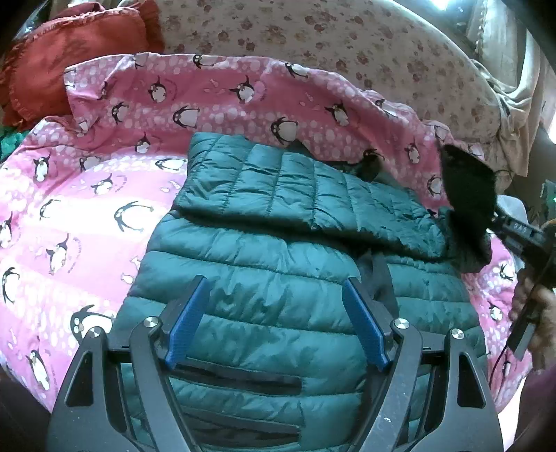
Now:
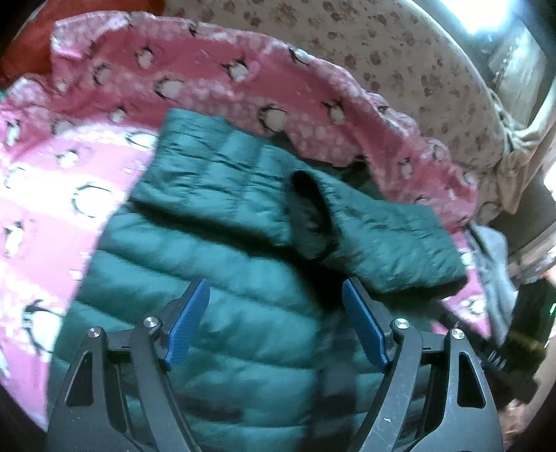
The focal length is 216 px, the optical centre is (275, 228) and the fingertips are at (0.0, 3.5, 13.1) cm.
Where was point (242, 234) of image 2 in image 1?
[280, 223]
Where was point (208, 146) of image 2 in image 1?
[236, 158]
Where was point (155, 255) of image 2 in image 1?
[204, 249]
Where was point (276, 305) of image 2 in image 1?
[318, 278]
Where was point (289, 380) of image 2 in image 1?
[342, 344]
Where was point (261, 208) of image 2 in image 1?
[292, 201]
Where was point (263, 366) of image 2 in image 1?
[316, 333]
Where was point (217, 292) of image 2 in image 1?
[264, 273]
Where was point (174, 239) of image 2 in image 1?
[221, 234]
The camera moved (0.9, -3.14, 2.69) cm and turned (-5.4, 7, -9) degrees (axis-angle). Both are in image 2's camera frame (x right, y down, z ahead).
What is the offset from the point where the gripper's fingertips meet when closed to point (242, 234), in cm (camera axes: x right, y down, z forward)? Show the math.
Same point in image 1: (280, 223)
Lens distortion: small
With the camera's turn undone = (280, 223) rotated by (5.4, -7, 9) degrees = (256, 201)
Disparity in y = 201 - 234 = -33 px
Pixels from centre = 201 - 228 = -27 px
Depth = (focal length · move down - pixels from centre · move ahead) / disparity = (216 · (-3.14) - (-27) · 2.69) / (-33) = (-678.24 - (-72.63)) / (-33) = -605.61 / (-33) = 18.4 cm
Right of the camera = (x - centre x) · depth / focal length = (242 - 275) · 18.4 / 216 = -2.8 cm
Down from the camera = (y - centre y) · depth / focal length = (234 - 228) · 18.4 / 216 = 0.5 cm
From the fingertips = (right, down, depth) - fingertips = (-2.8, 0.5, 18.4) - (0.0, 3.5, 13.1) = (-2.8, -3.0, 5.3) cm
If I closed now, would that point be between the fingertips? no
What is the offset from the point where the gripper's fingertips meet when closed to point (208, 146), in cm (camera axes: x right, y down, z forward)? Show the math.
Same point in image 1: (236, 158)
Lens distortion: too large to triangulate
Depth by eye ≈ 21.5 cm
Right of the camera ≈ -7.3 cm
Down from the camera ≈ -8.9 cm
From the fingertips = (right, down, depth) - fingertips = (-7.3, -8.9, 21.5) - (0.0, 3.5, 13.1) = (-7.3, -12.4, 8.4) cm
If I closed now, would that point be between the fingertips? no
